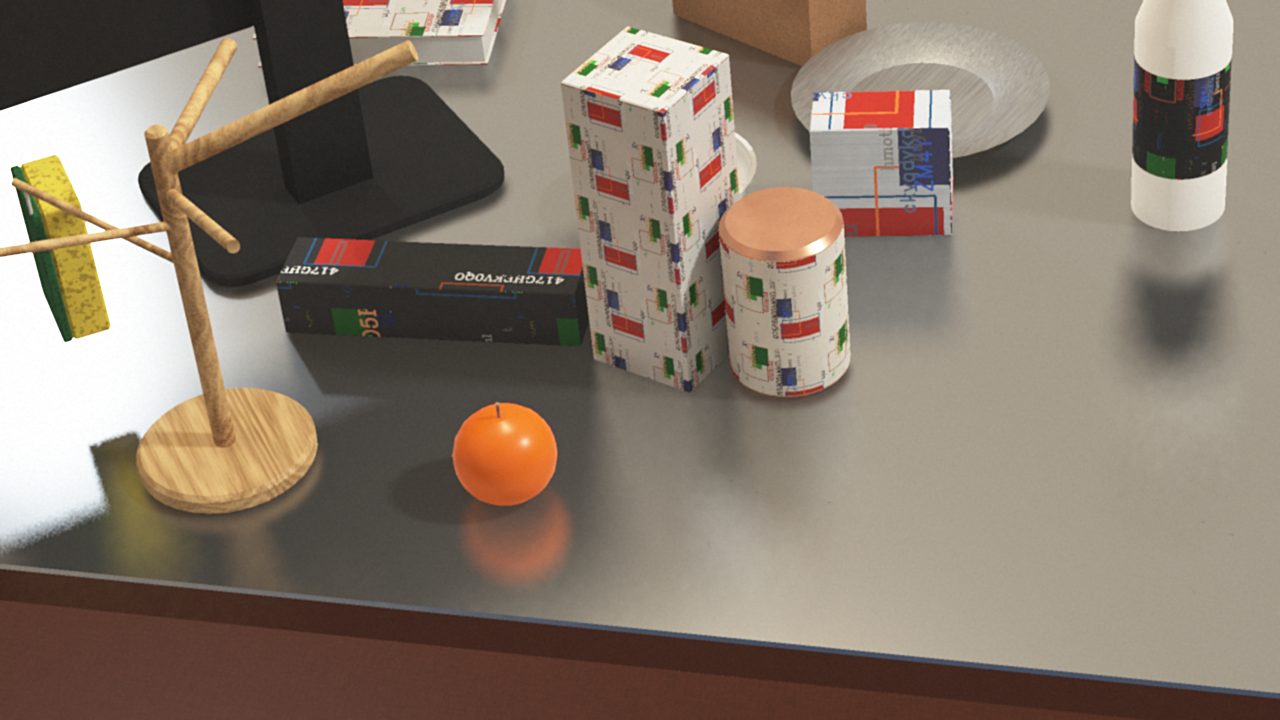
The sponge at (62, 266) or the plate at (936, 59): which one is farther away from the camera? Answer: The plate, I'd say.
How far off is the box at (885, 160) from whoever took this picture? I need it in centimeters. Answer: Estimated at 184 cm.
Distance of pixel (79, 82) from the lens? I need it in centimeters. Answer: 185 cm.
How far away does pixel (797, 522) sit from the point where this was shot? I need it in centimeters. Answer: About 166 cm.
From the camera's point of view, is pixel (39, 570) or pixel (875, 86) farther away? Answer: Pixel (875, 86) is more distant.
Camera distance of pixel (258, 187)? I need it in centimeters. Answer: Around 197 cm.
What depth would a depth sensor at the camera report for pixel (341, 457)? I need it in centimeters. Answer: 175 cm or so.
